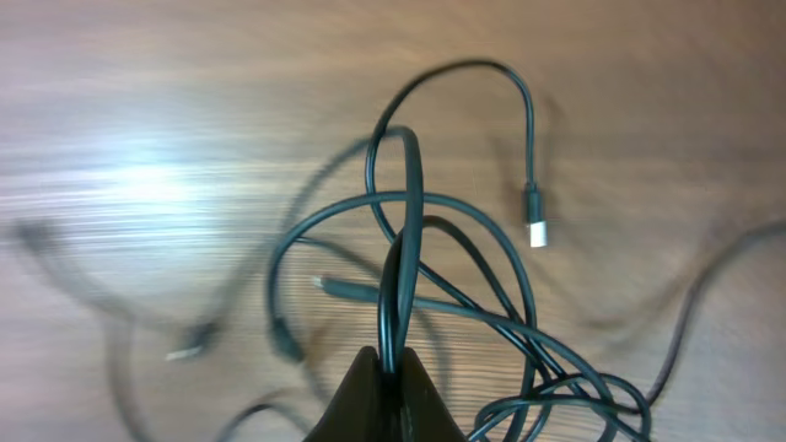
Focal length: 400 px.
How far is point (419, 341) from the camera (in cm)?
21.4
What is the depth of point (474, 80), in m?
0.222
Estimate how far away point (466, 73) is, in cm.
22.3
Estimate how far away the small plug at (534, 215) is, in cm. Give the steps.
Real size ≈ 3.4 cm
Edge pixels: (530, 183), (539, 246)
Size in the image = √((539 - 530)² + (246 - 183)²) = 64 px
Depth = focal length × real size / size in the image = 400 × 3.4 / 64 = 21.2 cm
